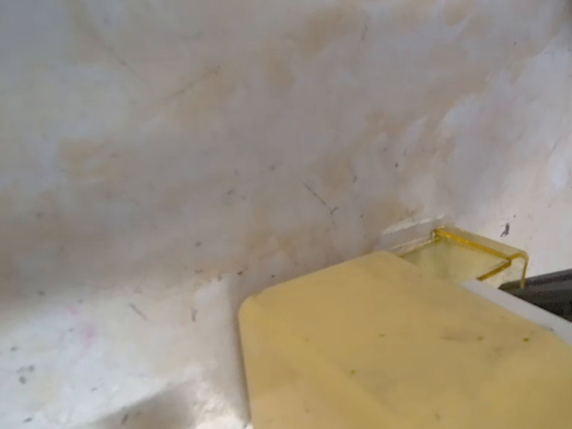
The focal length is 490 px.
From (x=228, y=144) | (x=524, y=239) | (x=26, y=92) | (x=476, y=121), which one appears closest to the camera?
(x=26, y=92)

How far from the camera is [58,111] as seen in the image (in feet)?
0.336

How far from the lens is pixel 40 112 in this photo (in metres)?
0.101

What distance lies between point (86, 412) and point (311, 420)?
5.3 cm

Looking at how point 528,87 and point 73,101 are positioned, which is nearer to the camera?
point 73,101

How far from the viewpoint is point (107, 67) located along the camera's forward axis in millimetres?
105

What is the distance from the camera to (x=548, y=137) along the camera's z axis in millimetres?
184

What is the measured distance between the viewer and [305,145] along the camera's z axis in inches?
5.13

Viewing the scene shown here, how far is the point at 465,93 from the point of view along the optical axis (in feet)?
0.508

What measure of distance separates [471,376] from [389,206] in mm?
70

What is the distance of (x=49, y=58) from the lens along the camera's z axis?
0.328 feet

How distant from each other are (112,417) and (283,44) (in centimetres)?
9.2

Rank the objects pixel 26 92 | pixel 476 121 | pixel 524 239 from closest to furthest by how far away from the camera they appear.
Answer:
1. pixel 26 92
2. pixel 476 121
3. pixel 524 239

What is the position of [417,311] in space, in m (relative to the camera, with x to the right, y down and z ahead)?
(0.031, 0.021, 0.109)

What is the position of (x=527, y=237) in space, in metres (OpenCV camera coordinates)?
(0.102, 0.009, 0.194)

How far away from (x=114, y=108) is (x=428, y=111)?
0.290 feet

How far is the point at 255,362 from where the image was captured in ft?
0.412

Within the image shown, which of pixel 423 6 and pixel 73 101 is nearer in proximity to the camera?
pixel 73 101

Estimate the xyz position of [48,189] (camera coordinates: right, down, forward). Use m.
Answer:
(-0.044, -0.004, 0.105)

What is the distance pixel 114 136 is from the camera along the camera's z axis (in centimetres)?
10.8

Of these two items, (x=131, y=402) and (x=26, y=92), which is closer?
(x=26, y=92)

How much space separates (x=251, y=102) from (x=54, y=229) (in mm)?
48

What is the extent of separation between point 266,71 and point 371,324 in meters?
0.060
